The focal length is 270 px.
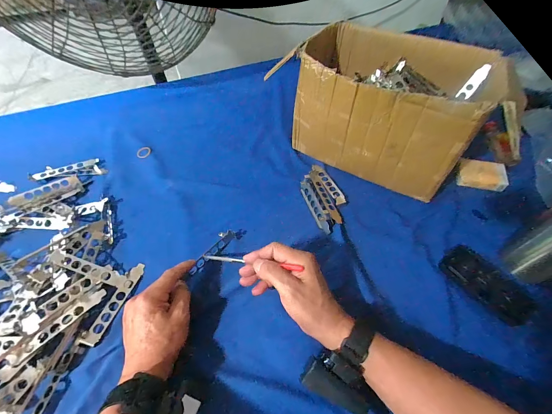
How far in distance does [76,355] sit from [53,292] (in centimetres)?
9.8

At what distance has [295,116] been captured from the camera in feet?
1.68

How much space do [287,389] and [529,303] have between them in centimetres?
34.7

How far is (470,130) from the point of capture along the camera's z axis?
35.9cm

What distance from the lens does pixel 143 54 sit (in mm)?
683

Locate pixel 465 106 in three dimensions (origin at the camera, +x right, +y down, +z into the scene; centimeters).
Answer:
(24.3, -12.9, 34.1)

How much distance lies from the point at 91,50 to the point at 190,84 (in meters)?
0.25

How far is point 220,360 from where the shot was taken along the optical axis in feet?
1.10

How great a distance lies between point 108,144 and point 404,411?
0.72 meters

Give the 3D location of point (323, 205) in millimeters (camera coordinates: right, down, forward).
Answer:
(85, -3, 478)

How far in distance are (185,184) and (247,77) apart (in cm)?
44.6

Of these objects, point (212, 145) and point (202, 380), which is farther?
point (212, 145)

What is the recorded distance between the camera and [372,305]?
1.208ft

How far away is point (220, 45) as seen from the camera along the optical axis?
3.383 ft

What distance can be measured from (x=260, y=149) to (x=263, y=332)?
37.1 centimetres

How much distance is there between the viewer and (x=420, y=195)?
47.8 centimetres

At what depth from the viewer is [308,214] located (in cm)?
47.3

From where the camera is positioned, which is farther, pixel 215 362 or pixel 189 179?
pixel 189 179

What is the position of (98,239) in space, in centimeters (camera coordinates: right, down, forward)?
(-29.0, 5.4, 43.4)

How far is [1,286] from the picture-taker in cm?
40.6

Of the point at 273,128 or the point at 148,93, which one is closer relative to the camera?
the point at 273,128

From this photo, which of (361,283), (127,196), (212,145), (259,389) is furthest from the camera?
(212,145)

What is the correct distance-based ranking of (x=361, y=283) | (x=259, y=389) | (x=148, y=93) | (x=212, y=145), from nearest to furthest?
(x=259, y=389) < (x=361, y=283) < (x=212, y=145) < (x=148, y=93)
